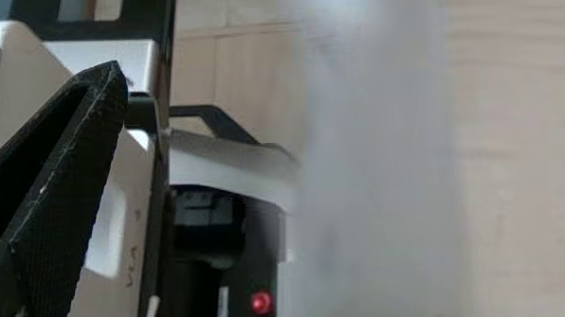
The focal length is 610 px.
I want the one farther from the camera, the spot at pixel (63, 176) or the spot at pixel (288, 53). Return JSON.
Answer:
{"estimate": "spot at pixel (288, 53)"}
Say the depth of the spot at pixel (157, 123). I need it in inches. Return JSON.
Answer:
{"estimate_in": 20.9}
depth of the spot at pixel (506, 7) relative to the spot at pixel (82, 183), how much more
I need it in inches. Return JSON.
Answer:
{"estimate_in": 9.3}
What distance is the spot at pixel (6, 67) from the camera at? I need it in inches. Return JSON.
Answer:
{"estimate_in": 11.3}
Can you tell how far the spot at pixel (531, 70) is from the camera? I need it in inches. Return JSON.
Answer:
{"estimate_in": 12.4}
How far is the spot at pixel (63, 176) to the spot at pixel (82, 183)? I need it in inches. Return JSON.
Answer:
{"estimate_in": 0.3}
